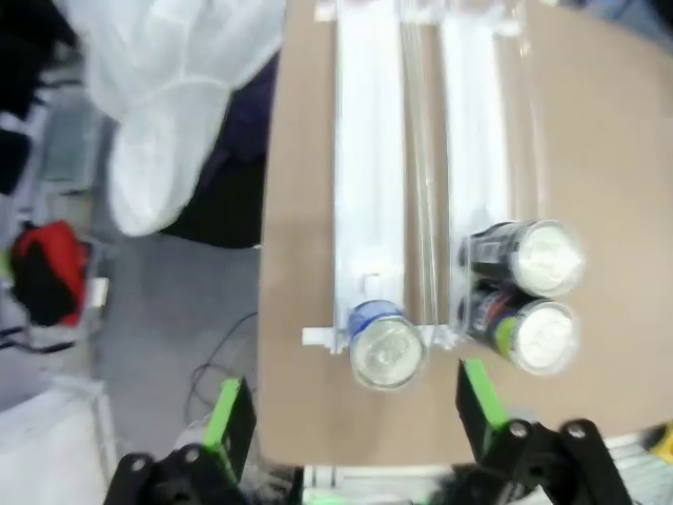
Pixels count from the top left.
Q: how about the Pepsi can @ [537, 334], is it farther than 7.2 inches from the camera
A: yes
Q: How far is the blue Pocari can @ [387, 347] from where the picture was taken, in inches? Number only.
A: 9.7
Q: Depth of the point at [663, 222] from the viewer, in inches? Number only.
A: 15.4
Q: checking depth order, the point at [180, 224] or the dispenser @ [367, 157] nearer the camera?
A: dispenser @ [367, 157]
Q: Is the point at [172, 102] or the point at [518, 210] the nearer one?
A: point at [518, 210]
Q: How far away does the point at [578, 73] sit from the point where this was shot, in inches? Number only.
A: 14.9
